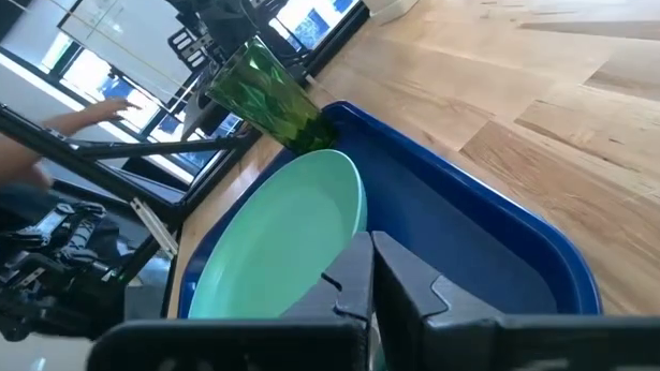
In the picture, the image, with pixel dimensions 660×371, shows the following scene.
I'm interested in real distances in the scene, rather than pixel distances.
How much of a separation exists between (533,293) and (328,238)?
0.196 m

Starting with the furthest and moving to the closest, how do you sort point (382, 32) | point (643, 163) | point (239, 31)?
point (382, 32) → point (239, 31) → point (643, 163)

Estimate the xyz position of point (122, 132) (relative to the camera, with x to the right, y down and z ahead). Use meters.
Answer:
(-2.035, -0.521, 3.458)

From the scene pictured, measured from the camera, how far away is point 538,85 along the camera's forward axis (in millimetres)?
279

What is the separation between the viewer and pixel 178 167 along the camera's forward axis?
129.59 inches

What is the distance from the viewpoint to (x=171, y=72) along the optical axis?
10.496ft

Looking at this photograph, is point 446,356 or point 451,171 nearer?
point 446,356

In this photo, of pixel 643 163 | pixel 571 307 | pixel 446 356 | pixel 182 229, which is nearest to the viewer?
pixel 446 356

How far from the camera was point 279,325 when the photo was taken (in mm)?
35

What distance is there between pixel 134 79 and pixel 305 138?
3.381m

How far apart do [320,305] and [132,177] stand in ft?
2.555

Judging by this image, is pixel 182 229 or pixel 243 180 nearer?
pixel 243 180

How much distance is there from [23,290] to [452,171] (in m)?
0.830

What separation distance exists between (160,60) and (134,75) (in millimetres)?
286

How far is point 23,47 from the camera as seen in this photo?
10.213 ft

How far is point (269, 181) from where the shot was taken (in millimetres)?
450

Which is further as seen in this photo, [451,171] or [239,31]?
[239,31]

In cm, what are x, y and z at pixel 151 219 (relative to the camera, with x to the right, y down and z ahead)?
(-35.7, 6.8, 70.5)

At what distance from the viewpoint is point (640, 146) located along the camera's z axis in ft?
0.647

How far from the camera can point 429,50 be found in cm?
44.0

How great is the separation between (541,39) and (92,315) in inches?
37.66

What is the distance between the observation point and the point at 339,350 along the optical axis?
0.114ft

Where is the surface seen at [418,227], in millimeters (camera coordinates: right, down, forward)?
(72, 35, 283)
